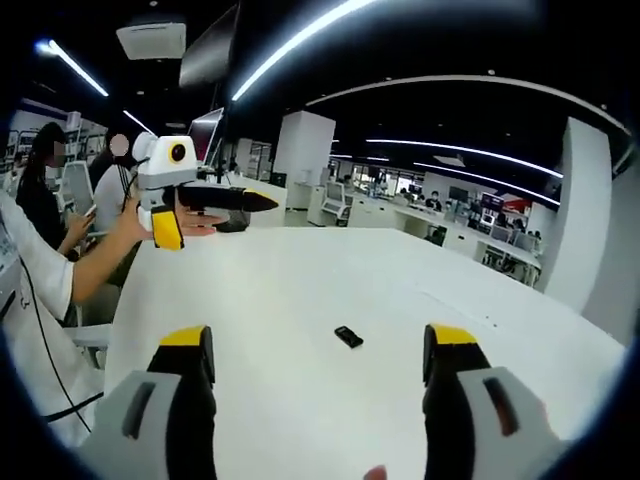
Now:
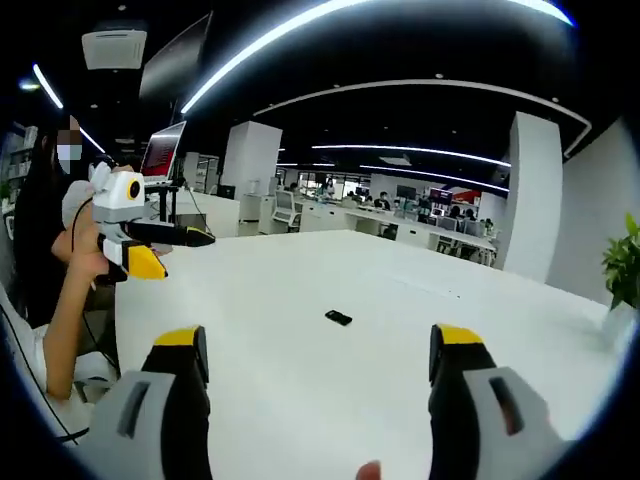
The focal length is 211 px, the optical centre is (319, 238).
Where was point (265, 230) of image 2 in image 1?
[313, 220]
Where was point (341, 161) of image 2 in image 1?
[395, 157]
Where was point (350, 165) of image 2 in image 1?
[404, 161]
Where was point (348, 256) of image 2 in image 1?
[383, 259]
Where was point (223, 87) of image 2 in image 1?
[273, 76]
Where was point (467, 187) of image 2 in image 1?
[518, 195]
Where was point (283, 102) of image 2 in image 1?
[335, 93]
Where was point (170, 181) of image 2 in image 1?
[207, 166]
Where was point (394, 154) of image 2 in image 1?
[448, 153]
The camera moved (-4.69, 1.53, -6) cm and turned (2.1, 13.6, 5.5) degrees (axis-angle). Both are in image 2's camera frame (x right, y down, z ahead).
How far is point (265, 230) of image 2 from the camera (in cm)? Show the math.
Same point in image 1: (313, 220)
Lens distortion: small
With the camera's turn undone = (313, 220) rotated by (-2.1, -13.6, -5.5) degrees = (260, 230)
Shift in x = 260 − 265 = -5 px, too small to triangulate
Depth ≈ 411.5 cm
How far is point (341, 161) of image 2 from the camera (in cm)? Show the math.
Same point in image 1: (395, 157)
Lens distortion: too large to triangulate
Depth ≈ 524.0 cm
